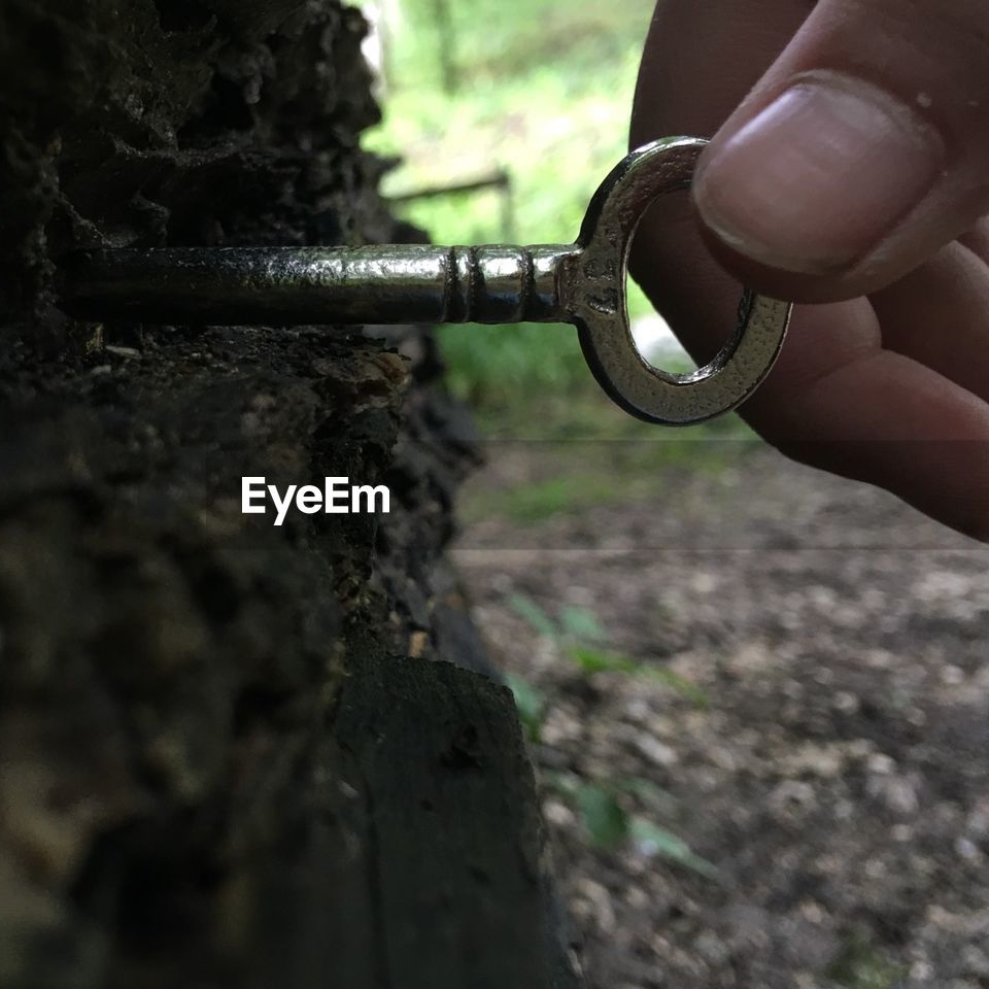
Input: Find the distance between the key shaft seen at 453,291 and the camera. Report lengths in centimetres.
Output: ~9.2 cm
